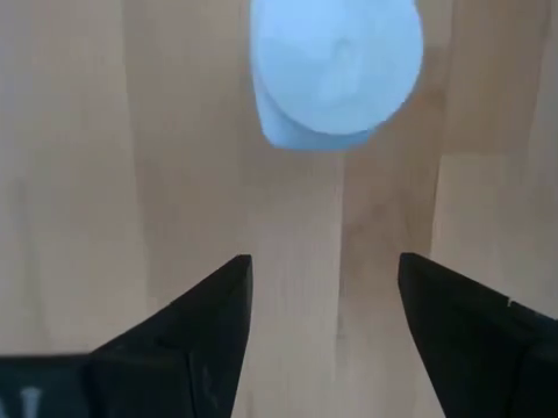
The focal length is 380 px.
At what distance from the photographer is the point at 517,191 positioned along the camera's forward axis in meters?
0.18

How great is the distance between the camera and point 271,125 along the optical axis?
0.09 metres

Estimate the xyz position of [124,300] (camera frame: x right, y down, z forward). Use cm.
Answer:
(-7.3, 4.3, 18.1)

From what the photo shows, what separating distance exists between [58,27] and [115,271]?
0.347ft

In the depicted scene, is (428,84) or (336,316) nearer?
(428,84)

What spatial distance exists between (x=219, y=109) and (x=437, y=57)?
101 millimetres

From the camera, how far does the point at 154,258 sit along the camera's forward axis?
17.7 centimetres

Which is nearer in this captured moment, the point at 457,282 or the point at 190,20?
the point at 457,282

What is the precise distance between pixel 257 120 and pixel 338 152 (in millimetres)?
40

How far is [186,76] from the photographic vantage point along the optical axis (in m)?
0.16

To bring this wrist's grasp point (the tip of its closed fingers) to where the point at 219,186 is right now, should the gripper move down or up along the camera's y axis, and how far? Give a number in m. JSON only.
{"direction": "up", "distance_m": 0.027}

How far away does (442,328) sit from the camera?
81 mm

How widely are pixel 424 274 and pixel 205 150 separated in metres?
0.11

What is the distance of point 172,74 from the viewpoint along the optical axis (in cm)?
15.8

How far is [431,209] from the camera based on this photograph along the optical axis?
184mm

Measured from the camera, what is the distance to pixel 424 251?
189 millimetres

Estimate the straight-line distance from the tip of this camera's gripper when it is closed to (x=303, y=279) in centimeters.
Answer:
8.0

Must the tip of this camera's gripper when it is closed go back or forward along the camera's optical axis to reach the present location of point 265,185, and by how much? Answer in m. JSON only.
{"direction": "forward", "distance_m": 0.064}

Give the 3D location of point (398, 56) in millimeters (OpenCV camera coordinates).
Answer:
(27, -34, 82)

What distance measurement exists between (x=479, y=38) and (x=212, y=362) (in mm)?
176

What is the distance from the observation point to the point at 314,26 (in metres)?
0.08

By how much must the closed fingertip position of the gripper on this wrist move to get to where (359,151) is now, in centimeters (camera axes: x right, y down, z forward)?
(2.4, -4.4, 6.4)

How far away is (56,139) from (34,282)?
6.7 centimetres

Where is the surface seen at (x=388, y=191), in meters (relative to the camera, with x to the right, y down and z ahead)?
(0.053, -0.009, 0.179)

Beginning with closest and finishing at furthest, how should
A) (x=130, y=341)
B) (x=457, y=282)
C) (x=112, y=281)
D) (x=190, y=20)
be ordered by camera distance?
(x=130, y=341) < (x=457, y=282) < (x=190, y=20) < (x=112, y=281)

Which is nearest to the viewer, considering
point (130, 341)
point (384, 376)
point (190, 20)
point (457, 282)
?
point (130, 341)
